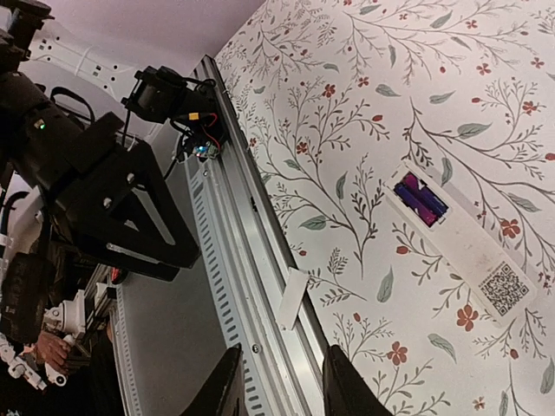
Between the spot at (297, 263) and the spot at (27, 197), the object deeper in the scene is the spot at (297, 263).
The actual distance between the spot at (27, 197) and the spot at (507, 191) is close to 329 millimetres.
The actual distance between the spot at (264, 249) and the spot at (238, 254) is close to 43 millimetres.
